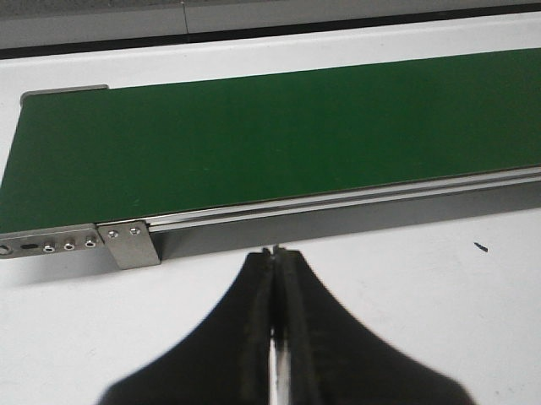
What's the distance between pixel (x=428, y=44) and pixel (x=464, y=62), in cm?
Close to 15.0 centimetres.

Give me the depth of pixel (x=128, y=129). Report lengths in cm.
The camera is 36.2 centimetres from pixel (x=128, y=129).

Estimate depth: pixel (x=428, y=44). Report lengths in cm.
Depth: 55.8 centimetres.

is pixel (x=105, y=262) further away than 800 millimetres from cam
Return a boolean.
False

